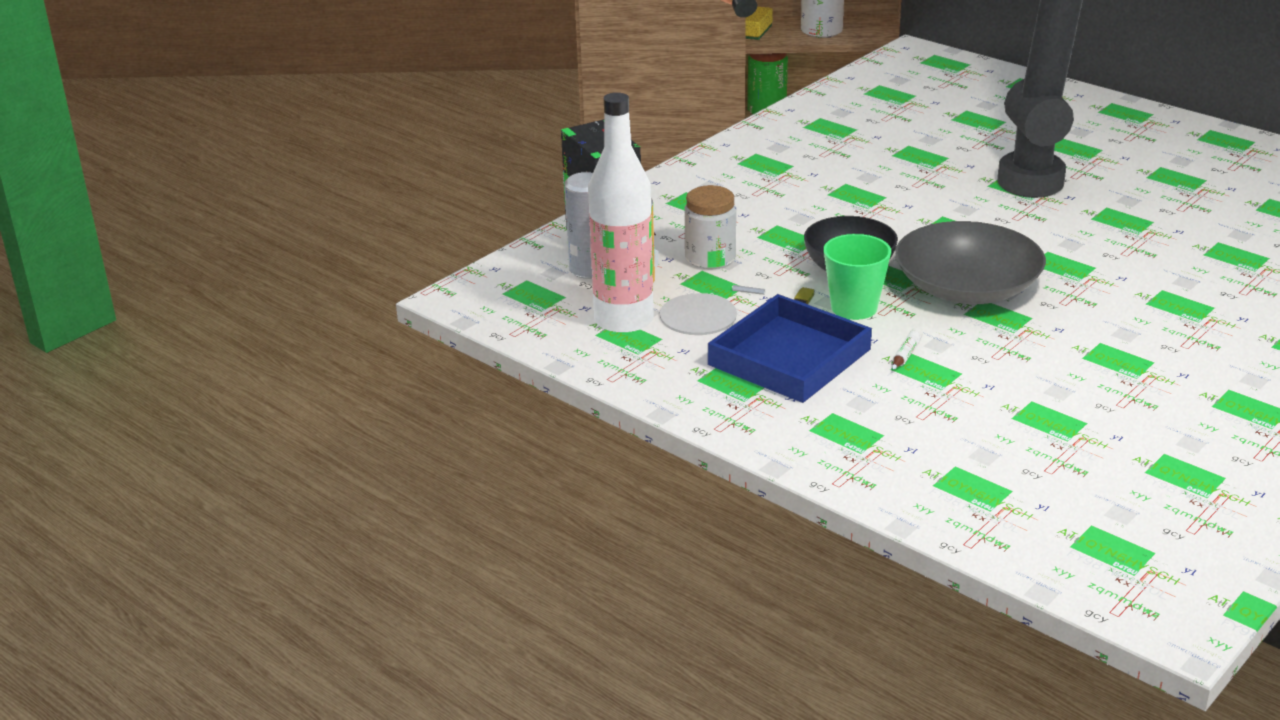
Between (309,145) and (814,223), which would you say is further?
(309,145)

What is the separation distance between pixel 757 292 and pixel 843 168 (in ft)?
1.299

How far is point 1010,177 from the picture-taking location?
2353mm

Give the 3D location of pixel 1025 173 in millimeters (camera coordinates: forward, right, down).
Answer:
(2343, 548, -265)

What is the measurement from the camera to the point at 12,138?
3603mm

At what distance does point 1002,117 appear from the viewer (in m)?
2.590

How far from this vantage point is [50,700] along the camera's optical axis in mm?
2886

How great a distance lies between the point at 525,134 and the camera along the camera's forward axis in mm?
4828

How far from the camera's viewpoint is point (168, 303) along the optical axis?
4046mm

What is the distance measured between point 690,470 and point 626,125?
1.547 m

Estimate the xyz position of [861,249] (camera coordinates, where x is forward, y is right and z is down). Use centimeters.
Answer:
(210.3, 28.2, -14.1)

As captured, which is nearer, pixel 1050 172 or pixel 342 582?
pixel 1050 172

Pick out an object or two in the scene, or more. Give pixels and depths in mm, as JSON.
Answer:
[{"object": "jar", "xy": [710, 227], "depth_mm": 2163}, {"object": "bowl", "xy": [970, 261], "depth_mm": 2191}]

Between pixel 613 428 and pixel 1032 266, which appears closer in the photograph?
pixel 1032 266

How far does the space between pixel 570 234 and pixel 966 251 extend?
1.732 feet

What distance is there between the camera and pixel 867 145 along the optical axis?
2516 mm

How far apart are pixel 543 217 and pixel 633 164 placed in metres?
2.424

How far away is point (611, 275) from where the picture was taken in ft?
6.667
